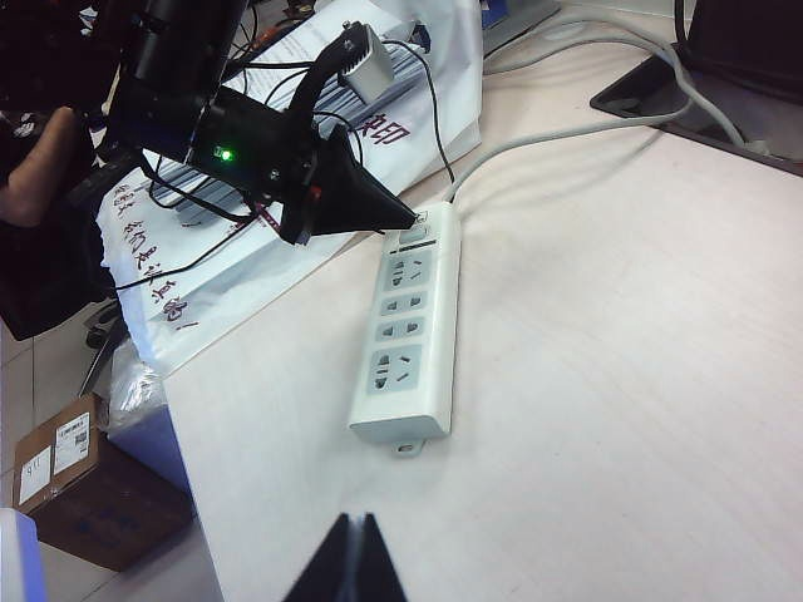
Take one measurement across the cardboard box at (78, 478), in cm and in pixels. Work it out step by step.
Actual size ≈ 36.6 cm
Edges: (35, 430), (145, 553)
Apparent size = √((145 - 35)² + (553 - 430)²) = 165 px
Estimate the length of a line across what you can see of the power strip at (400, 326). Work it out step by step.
Actual size ≈ 5.8 cm
Edges: (370, 324), (455, 331)
Apparent size = √((455 - 370)² + (331 - 324)²) = 85 px
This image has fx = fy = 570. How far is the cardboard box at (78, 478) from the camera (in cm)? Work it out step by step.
Depth = focal length · actual size / apparent size = 570 · 36.6 / 165 = 126.4 cm
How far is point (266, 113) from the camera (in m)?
0.358
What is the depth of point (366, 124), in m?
0.594
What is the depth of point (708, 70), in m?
0.491
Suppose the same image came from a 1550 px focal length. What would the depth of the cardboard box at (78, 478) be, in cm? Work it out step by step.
Depth = focal length · actual size / apparent size = 1550 · 36.6 / 165 = 343.8 cm
